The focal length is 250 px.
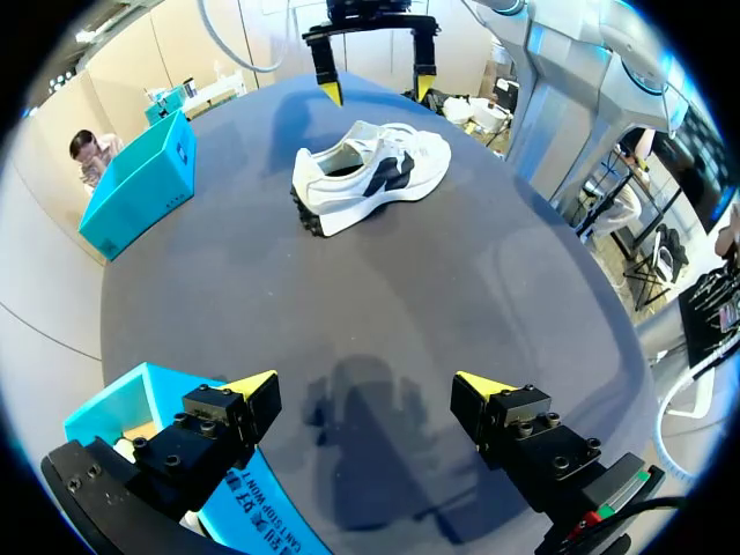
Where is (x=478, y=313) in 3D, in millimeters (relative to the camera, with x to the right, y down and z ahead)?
(143, 40, 292)

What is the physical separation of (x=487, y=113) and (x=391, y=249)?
2350 millimetres

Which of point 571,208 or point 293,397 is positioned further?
point 571,208

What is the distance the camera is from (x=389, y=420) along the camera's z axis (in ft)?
0.787

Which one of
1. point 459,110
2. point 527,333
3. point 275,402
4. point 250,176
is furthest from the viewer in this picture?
point 459,110

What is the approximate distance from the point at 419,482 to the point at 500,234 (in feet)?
1.221

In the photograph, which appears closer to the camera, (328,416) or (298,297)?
(328,416)

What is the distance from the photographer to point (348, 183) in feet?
0.952

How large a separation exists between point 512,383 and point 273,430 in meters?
0.296

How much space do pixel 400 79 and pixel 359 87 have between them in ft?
6.059

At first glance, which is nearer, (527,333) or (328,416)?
(328,416)

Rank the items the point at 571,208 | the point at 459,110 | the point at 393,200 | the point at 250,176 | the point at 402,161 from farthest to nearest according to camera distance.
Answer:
the point at 459,110 > the point at 571,208 > the point at 250,176 > the point at 393,200 > the point at 402,161

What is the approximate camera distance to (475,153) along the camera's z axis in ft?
1.475

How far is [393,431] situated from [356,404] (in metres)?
0.053

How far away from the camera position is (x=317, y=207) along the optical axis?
30.3 centimetres

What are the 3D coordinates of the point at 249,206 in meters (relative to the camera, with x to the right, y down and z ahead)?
(-0.211, -0.136, 0.383)

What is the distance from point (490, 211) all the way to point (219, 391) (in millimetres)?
433

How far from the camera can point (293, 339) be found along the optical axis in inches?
11.10

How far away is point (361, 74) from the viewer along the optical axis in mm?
1687

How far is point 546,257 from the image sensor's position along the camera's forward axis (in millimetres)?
330

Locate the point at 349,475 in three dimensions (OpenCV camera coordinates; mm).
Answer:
(-20, 214, 210)

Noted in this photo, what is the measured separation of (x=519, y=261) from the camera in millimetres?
326

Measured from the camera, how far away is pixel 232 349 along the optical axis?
27.4 centimetres
